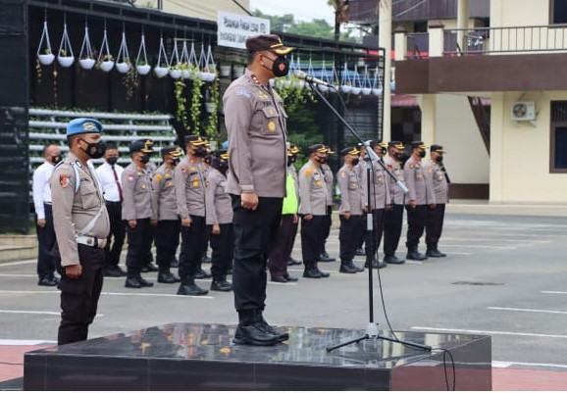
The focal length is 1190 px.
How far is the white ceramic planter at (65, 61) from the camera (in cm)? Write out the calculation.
Opposite edges: (57, 60), (74, 60)
True size parallel to the image plane ≈ 30.2 cm
Size in pixels = 74 − 57 = 17 px
Distance from the camera = focal length × true size / size in pixels = 1190 × 30.2 / 17 = 2114.0 cm
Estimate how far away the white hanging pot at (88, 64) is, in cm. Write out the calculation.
Opposite edges: (78, 62), (95, 62)
True size parallel to the image plane ≈ 30.8 cm
Size in pixels = 95 − 78 = 17 px
Distance from the camera = focal length × true size / size in pixels = 1190 × 30.8 / 17 = 2156.0 cm
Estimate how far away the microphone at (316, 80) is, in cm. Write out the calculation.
Opposite edges: (294, 71), (334, 88)
True size parallel to the image plane ≈ 29.9 cm
Size in pixels = √((334 − 294)² + (88 − 71)²) = 43 px
Distance from the camera = focal length × true size / size in pixels = 1190 × 29.9 / 43 = 827.5 cm
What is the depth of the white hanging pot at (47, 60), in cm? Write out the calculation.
Opposite edges: (37, 58), (55, 58)
True size parallel to the image plane ≈ 30.0 cm
Size in pixels = 55 − 37 = 18 px
Distance from the camera = focal length × true size / size in pixels = 1190 × 30.0 / 18 = 1983.3 cm
